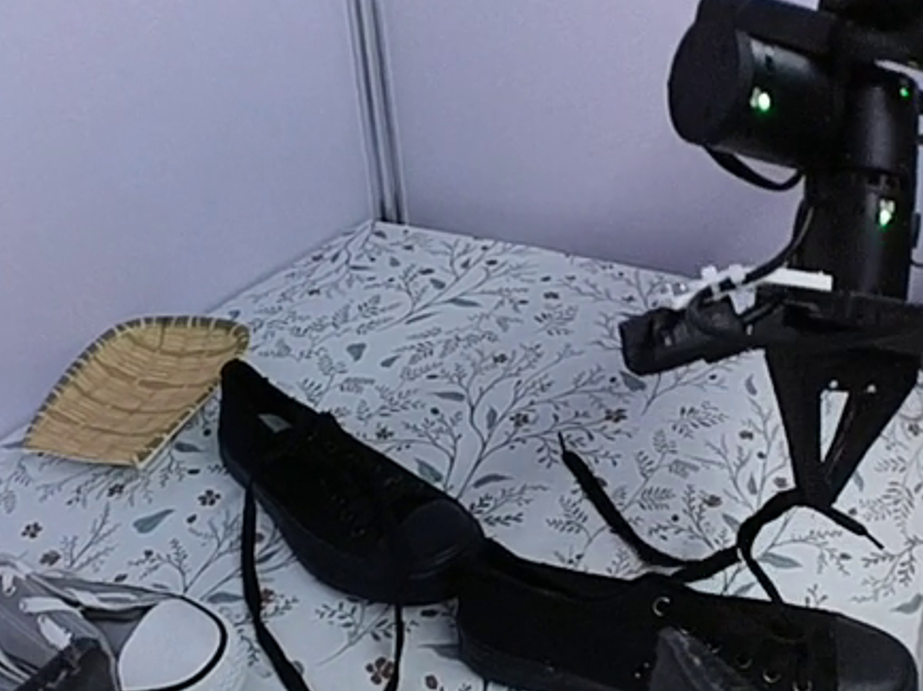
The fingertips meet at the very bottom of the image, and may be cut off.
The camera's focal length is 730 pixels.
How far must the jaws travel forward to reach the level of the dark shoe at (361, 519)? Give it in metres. about 0.264 metres
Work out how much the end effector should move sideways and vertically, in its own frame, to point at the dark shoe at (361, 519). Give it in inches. left 0.5 inches, down 7.9 inches
